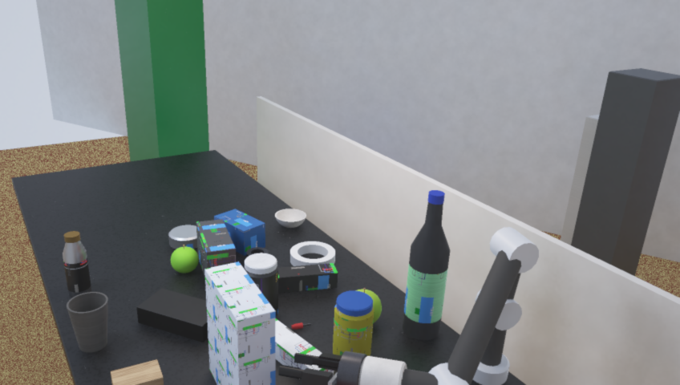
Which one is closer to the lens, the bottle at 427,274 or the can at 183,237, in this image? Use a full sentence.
Comparing how far the bottle at 427,274 and the can at 183,237 are from the camera, the nearer is the bottle.
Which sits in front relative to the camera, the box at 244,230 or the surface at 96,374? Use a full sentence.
The box at 244,230 and the surface at 96,374 differ in depth, and the closer of them is the surface at 96,374.
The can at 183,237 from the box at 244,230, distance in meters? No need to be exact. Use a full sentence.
A straight line from the can at 183,237 to the box at 244,230 would be 0.16 m long.
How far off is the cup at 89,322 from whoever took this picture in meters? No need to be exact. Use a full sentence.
Relative to the camera, the cup at 89,322 sits at a depth of 1.03 m.
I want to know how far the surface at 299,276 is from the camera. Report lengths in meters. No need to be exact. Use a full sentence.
Along the camera's viewing axis, the surface at 299,276 is 1.28 m out.
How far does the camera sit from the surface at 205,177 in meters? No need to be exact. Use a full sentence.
The surface at 205,177 lies at roughly 1.92 m from the camera.
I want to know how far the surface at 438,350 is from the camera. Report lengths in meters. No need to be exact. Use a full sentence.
The distance between the lens and the surface at 438,350 is 1.11 m.
